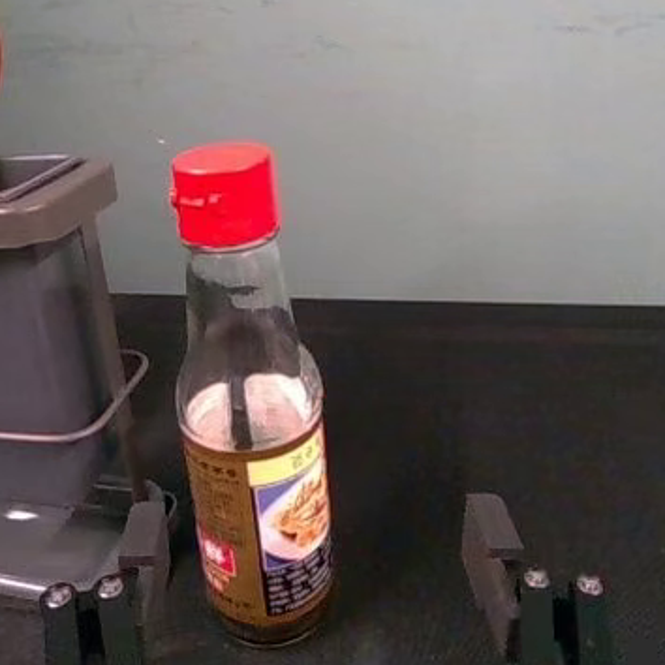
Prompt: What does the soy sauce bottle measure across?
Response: 4.7 centimetres.

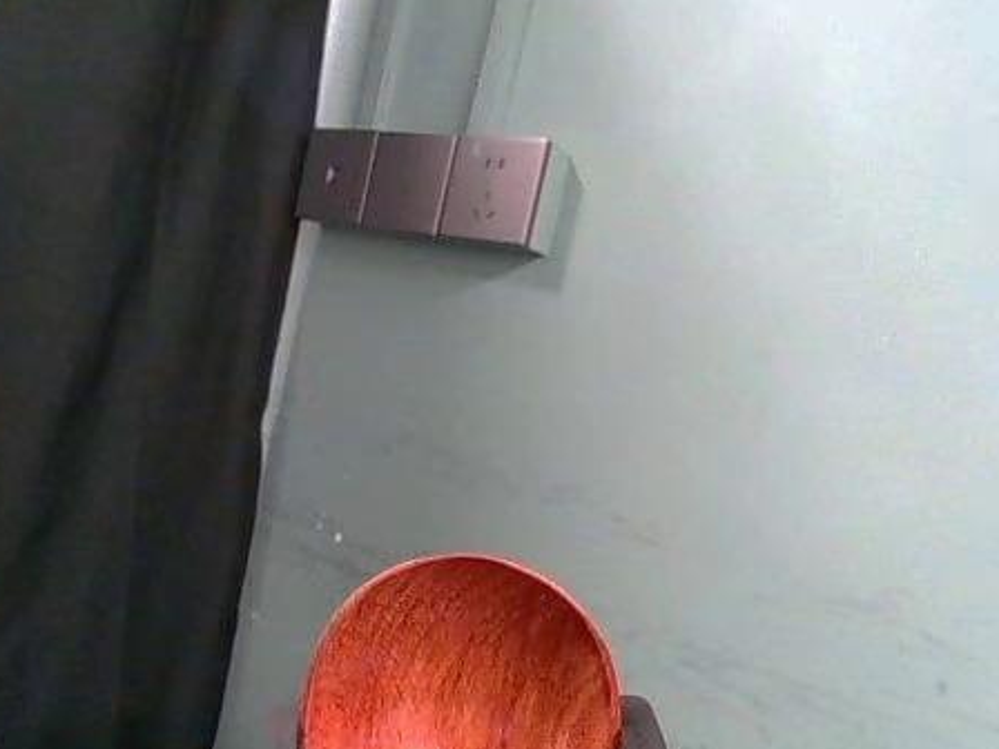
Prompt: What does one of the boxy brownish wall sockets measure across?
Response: 8.6 centimetres.

